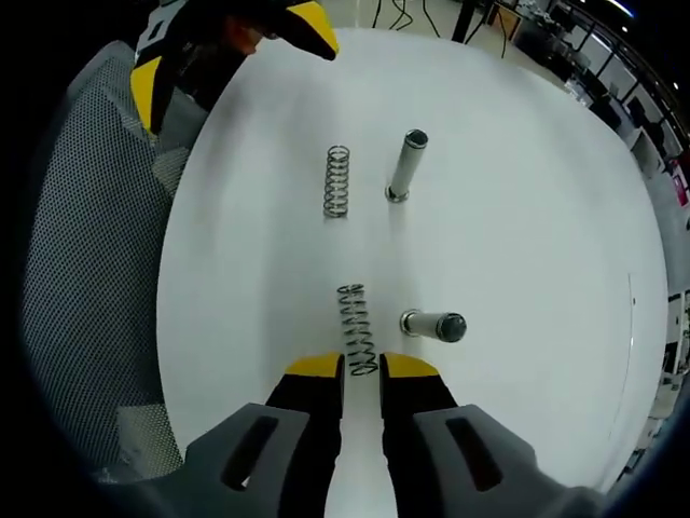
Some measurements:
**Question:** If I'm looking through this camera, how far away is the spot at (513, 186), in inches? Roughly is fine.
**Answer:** 6 in.

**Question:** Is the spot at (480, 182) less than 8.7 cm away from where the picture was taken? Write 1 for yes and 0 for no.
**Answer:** 0

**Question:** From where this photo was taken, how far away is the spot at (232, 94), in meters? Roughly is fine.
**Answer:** 0.19 m.

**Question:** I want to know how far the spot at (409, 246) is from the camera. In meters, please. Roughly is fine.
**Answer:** 0.14 m.

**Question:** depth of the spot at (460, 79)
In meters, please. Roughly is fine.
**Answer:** 0.21 m.

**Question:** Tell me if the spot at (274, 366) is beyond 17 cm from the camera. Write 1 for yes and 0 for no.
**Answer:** 0

